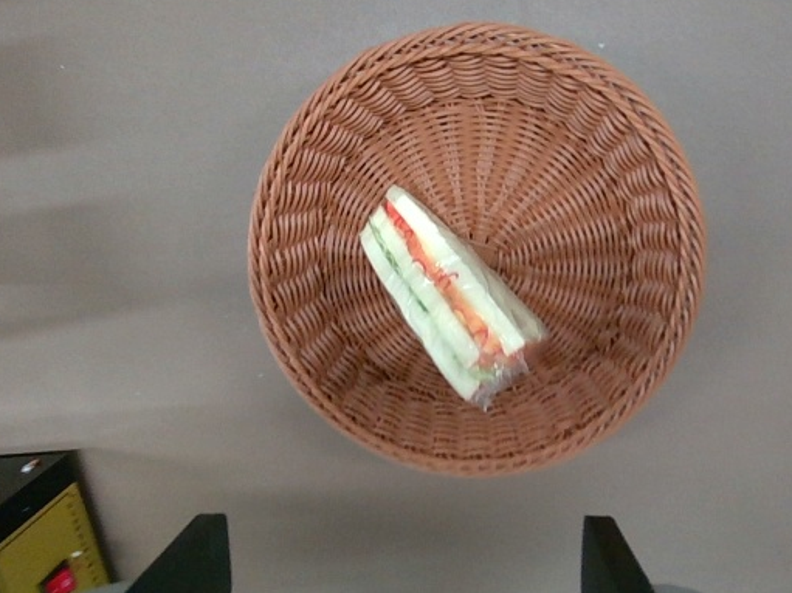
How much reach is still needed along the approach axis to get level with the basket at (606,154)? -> 10.0 in
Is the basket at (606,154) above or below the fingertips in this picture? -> above
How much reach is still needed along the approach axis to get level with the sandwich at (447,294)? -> 7.6 in
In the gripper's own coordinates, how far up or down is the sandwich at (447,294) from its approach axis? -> up 1.7 in
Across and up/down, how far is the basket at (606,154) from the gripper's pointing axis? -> right 4.4 in, up 5.1 in
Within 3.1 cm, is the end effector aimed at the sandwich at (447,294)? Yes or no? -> no
